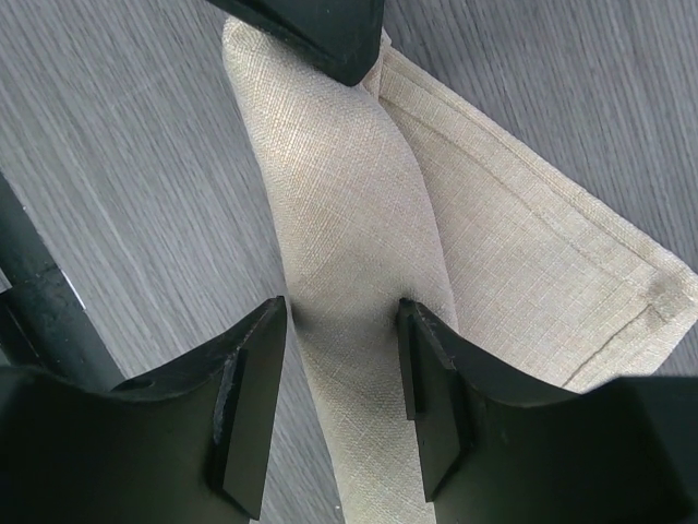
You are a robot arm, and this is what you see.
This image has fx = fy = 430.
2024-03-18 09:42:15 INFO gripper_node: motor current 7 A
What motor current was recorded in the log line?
The recorded motor current was 7 A.

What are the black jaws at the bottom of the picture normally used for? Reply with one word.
Gripping

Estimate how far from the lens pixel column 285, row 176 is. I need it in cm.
12.6 cm.

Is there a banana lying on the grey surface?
No, there's no banana.

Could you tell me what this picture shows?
A black gripper is positioned around a folded piece of beige woven cloth on a grey wood-grain surface, with part of another black object at the top.

